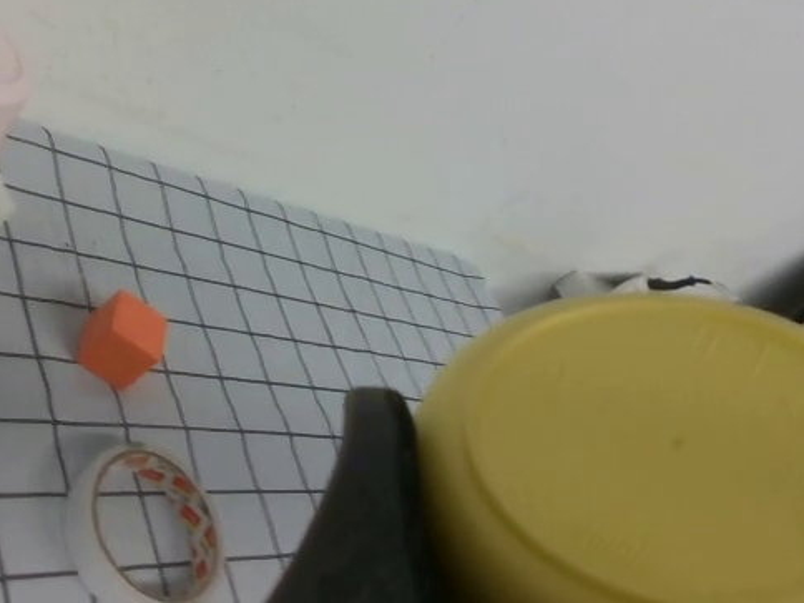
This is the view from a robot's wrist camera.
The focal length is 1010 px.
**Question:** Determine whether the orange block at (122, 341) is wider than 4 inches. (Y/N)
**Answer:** N

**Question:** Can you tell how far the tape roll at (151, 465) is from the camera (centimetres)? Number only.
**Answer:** 55.5

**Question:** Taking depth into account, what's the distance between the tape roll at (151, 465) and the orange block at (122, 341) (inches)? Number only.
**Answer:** 2.8

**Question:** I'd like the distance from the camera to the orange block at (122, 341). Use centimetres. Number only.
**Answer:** 56.3

